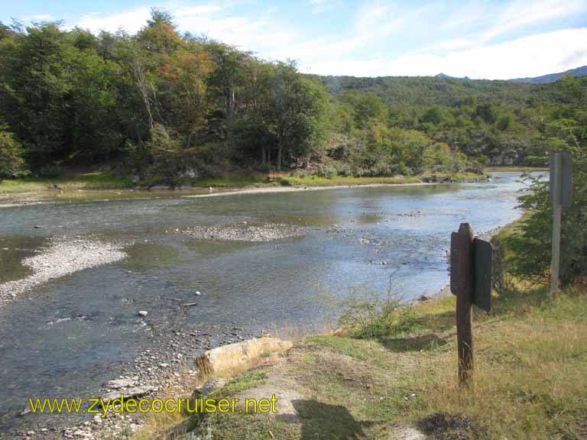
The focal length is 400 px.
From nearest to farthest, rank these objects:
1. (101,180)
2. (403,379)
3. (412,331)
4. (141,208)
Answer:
(403,379) < (412,331) < (141,208) < (101,180)

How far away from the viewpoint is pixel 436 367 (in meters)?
5.55

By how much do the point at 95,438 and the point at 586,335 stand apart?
7.44m

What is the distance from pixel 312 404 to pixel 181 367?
4775mm

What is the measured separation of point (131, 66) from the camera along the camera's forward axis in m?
58.2

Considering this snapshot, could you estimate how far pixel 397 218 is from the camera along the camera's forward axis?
29.3m

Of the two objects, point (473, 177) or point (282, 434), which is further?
point (473, 177)

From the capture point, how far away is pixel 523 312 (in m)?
7.52

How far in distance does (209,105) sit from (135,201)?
27.9 m

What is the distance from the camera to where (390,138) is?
3086 inches

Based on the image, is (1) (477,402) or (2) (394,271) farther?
(2) (394,271)

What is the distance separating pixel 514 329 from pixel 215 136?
2435 inches

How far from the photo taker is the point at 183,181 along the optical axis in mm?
54281

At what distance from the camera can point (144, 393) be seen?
745 centimetres

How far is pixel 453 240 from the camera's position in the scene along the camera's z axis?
438 centimetres

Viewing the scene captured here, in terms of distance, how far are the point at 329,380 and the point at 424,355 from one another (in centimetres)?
182

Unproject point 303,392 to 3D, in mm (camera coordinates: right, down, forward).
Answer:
(119, 2138, 4961)

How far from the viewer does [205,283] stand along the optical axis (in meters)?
14.6

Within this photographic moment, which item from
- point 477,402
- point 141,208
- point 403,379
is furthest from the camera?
point 141,208

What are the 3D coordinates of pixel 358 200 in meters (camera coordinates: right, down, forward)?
(6.66, -1.99, 40.75)

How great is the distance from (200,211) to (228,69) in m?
37.0

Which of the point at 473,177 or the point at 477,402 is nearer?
the point at 477,402

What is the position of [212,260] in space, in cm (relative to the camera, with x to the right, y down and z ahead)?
(-360, 179, 1784)
